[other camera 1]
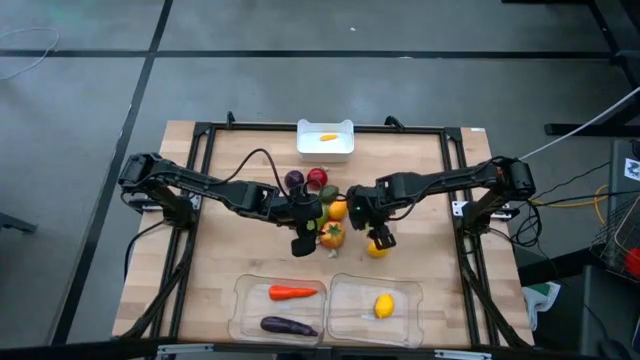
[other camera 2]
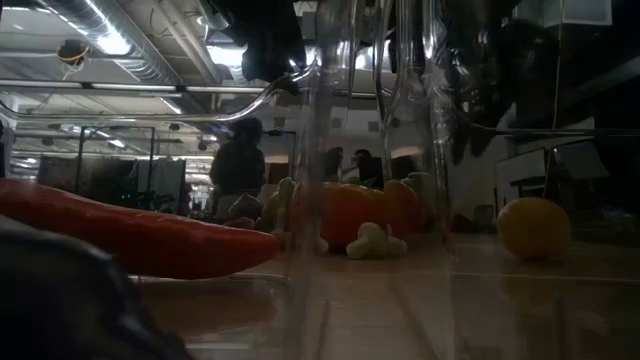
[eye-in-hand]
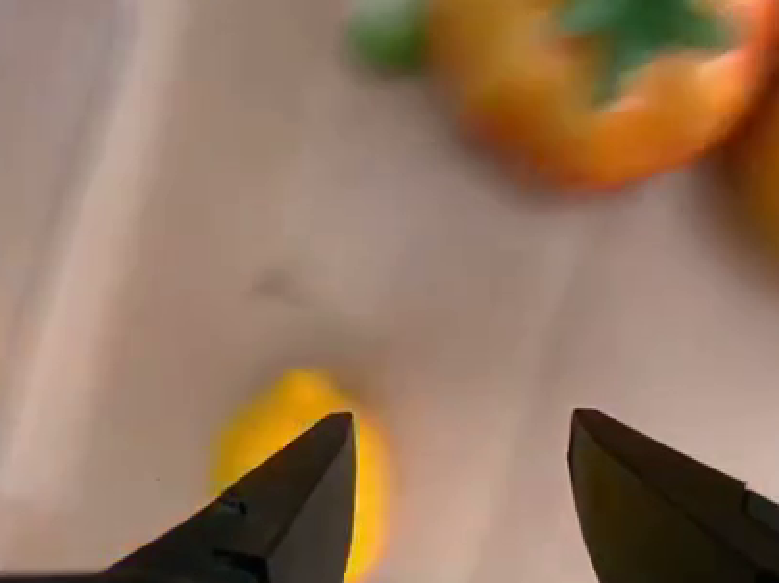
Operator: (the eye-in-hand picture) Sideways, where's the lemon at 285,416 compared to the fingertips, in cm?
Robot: left 4.8 cm
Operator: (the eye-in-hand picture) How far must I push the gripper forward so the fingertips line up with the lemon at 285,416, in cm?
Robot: 7.9 cm
